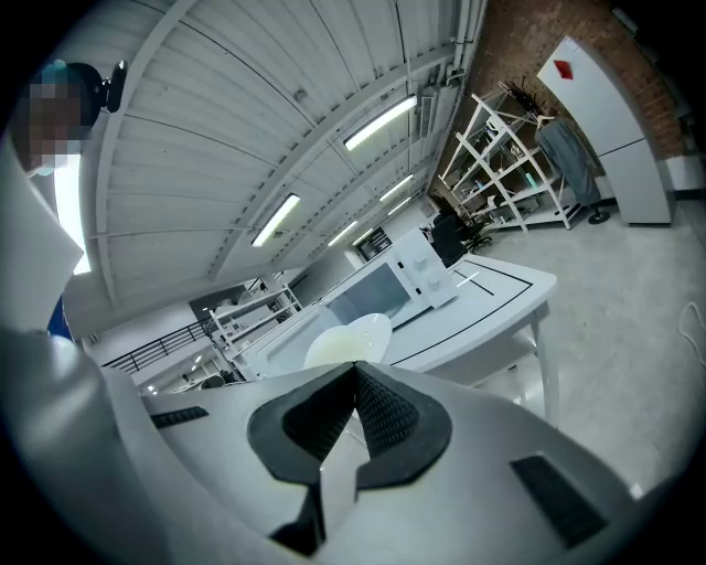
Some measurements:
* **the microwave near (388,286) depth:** 0.560 metres.
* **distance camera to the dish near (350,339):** 0.196 metres.
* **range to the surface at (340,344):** 0.192 metres.
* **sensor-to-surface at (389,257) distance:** 0.526 metres.
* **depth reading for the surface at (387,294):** 0.570 metres.
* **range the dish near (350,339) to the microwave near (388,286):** 0.386 metres.
